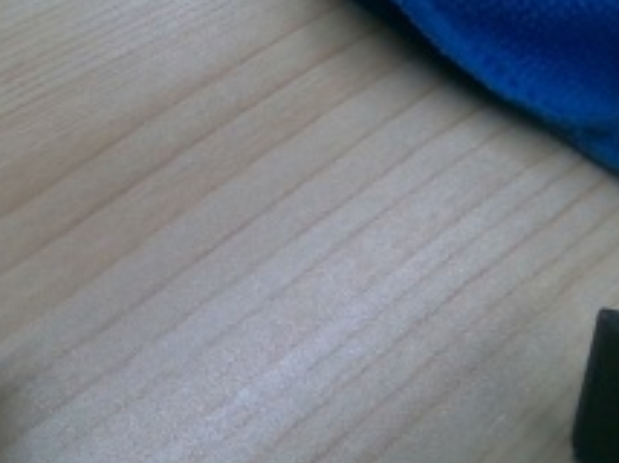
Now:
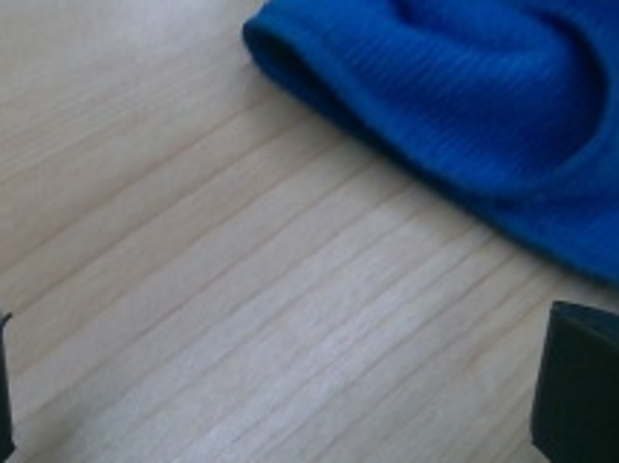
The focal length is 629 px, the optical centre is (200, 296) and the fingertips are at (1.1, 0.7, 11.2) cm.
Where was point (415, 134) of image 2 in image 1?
[493, 61]
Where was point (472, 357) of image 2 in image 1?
[561, 290]
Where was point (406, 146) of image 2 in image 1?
[483, 74]
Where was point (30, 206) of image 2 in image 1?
[75, 119]
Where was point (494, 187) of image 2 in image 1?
[583, 116]
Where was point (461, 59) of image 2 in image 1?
out of view
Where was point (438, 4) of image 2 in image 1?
out of view
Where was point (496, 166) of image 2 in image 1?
[585, 91]
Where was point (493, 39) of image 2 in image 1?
out of view
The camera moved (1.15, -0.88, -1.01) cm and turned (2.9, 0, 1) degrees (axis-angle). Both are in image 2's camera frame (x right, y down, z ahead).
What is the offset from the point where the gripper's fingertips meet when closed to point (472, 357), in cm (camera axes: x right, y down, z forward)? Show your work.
In image 1: (561, 290)
Lens distortion: small
Corrected for the turn = (561, 290) rotated by (-2.9, 0, -1) degrees = (561, 316)
Shift in x = 561 - 472 = 89 px
Pixels from centre = 561 - 200 = 361 px
Depth = (focal length · move right - pixels from centre · move ahead) / shift = (629 · 1.15 - 361 · (-1.01)) / 89 = (723.35 - (-364.61)) / 89 = 1087.96 / 89 = 12.2 cm
Right of the camera = (x - centre x) · depth / focal length = (472 - 200) · 12.2 / 629 = 5.3 cm
Down from the camera = (y - centre y) · depth / focal length = (357 - 296) · 12.2 / 629 = 1.2 cm
From the fingertips = (right, down, depth) - fingertips = (5.3, 1.2, 12.2) - (1.1, 0.7, 11.2) = (4.2, 0.5, 1.0) cm
Between the fingers? maybe
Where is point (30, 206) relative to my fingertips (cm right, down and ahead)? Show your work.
In image 1: (75, 119)
Lens distortion: small
Corrected for the turn = (75, 119) rotated by (-2.9, 0, -1) degrees = (74, 155)
Shift in y = 155 - 206 = -51 px
Pixels from centre = 155 - 296 = -141 px
Depth = (focal length · move down - pixels from centre · move ahead) / shift = (629 · (-0.88) - (-141) · (-1.01)) / (-51) = (-553.52 - 142.41) / (-51) = -695.93 / (-51) = 13.6 cm
Right of the camera = (x - centre x) · depth / focal length = (30 - 200) · 13.6 / 629 = -3.7 cm
Down from the camera = (y - centre y) · depth / focal length = (206 - 296) · 13.6 / 629 = -1.9 cm
From the fingertips = (right, down, depth) - fingertips = (-3.7, -1.9, 13.6) - (1.1, 0.7, 11.2) = (-4.8, -2.6, 2.4) cm
Between the fingers? no
